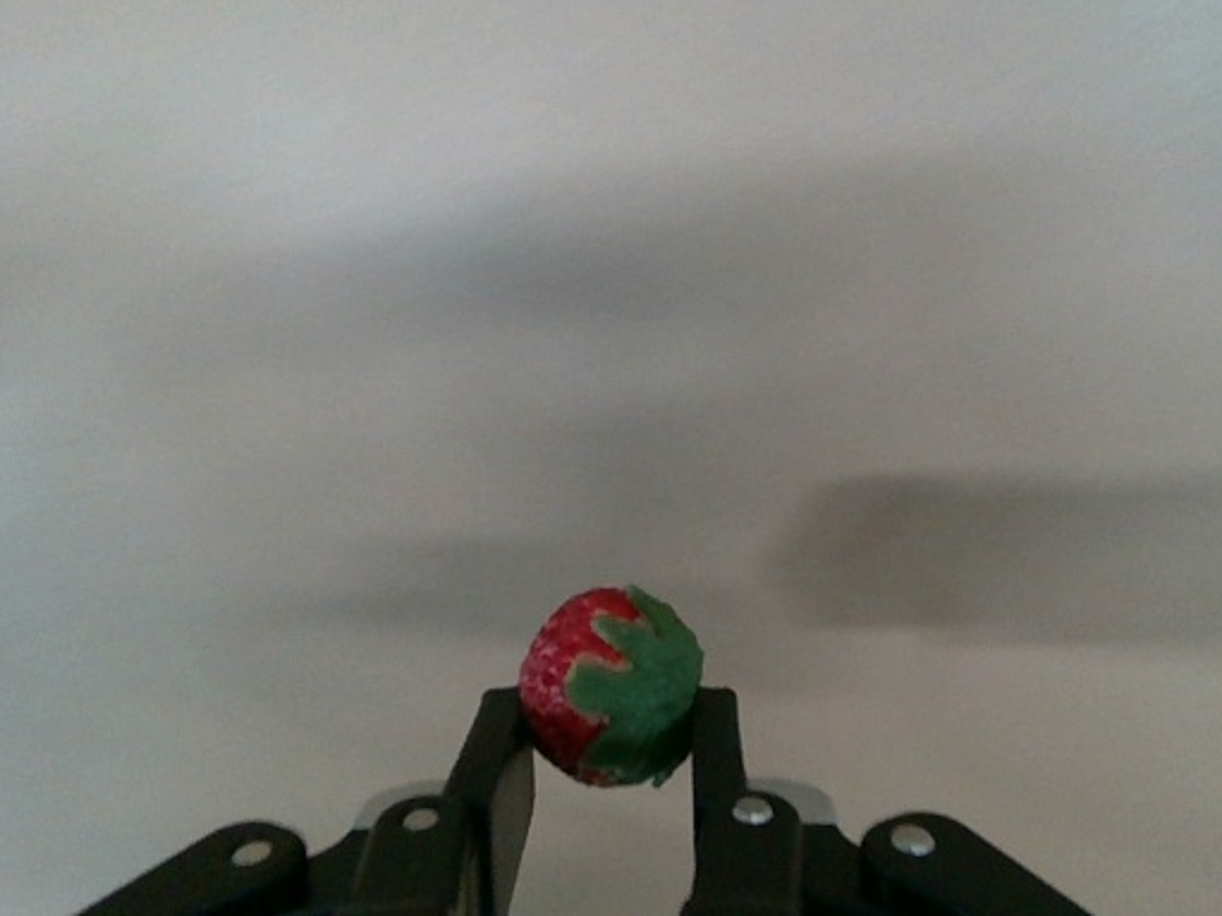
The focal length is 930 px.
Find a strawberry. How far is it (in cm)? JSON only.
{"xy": [611, 689], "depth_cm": 13.8}
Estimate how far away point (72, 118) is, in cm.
23.9
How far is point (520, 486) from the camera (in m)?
0.226
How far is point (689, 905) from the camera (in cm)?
9.3
